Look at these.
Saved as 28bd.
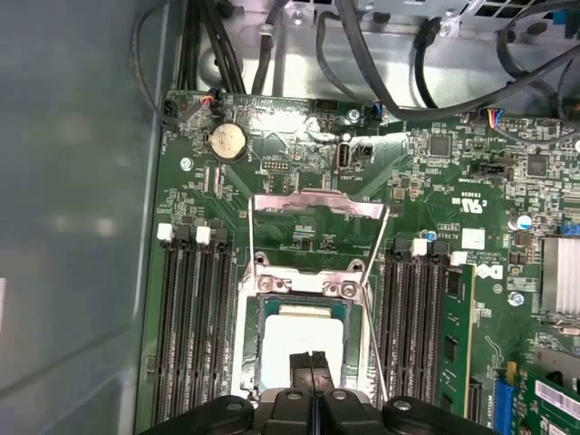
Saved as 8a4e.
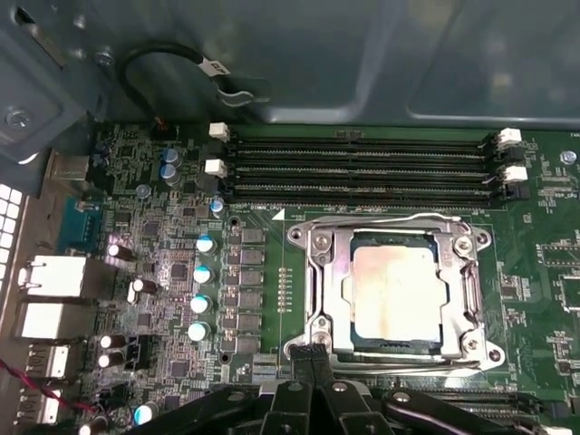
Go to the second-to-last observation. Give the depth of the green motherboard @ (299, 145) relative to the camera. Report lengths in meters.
0.209 metres.
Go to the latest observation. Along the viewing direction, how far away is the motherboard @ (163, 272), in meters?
0.179 metres.
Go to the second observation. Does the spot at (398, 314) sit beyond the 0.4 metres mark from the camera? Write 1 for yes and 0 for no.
0
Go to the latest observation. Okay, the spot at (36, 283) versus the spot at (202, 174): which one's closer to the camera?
The spot at (36, 283).
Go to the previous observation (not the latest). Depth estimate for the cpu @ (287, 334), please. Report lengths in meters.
0.195 metres.
